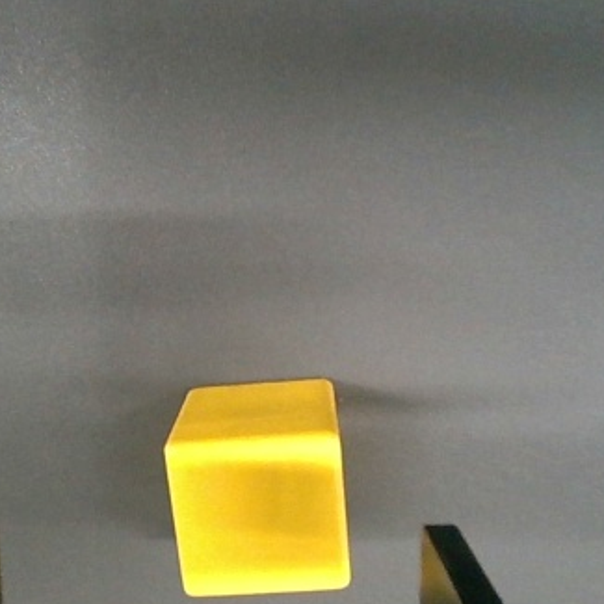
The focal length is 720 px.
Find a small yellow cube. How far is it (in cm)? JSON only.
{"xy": [251, 452], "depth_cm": 20.2}
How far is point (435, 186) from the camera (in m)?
0.23
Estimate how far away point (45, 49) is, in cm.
22.9
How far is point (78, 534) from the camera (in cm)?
26.5
